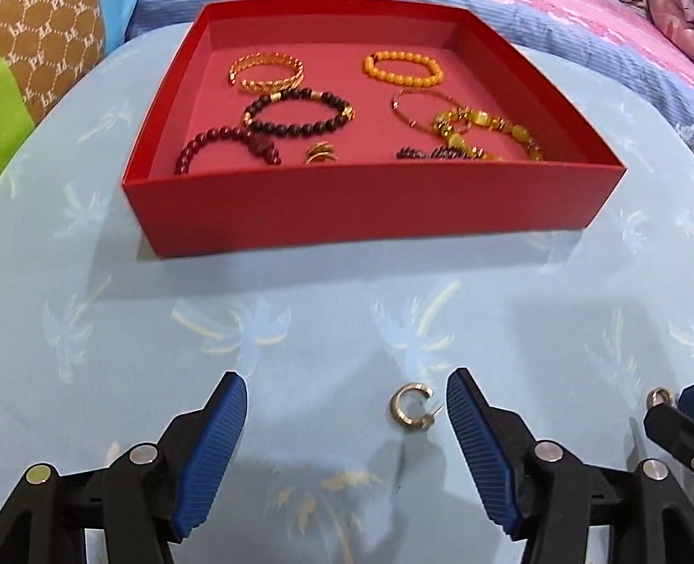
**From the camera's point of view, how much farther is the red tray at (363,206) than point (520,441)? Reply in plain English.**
About 8.2 cm.

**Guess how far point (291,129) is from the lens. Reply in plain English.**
The depth is 22.1 cm.

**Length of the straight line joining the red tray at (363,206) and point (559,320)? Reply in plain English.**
The distance is about 10.9 cm.

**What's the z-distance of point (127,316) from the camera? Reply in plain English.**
Maybe 15.4 cm.

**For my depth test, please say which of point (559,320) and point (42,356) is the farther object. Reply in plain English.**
Point (559,320) is the more distant one.

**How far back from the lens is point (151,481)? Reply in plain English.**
6.6 cm.

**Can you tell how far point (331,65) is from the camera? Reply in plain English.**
About 28.2 cm.

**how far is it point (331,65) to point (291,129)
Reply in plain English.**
Best guess: 10.6 cm.

